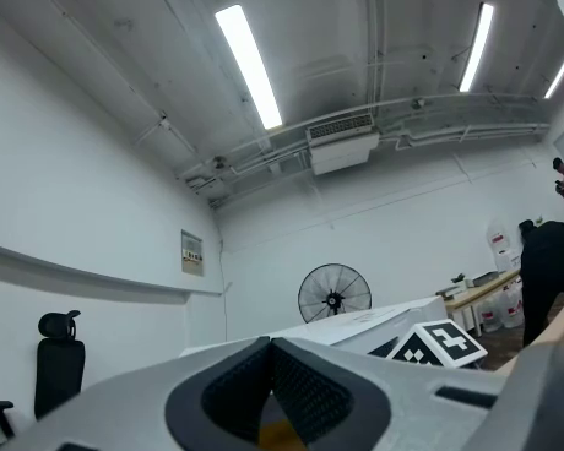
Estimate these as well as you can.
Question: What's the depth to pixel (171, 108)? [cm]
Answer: Approximately 180.7 centimetres.

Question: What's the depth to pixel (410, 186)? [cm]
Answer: Approximately 271.0 centimetres.

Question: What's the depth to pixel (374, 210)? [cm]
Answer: Approximately 271.1 centimetres.

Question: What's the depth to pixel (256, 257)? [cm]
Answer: Approximately 284.0 centimetres.

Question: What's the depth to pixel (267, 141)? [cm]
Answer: Approximately 255.0 centimetres.

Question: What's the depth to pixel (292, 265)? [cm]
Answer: Approximately 267.8 centimetres.

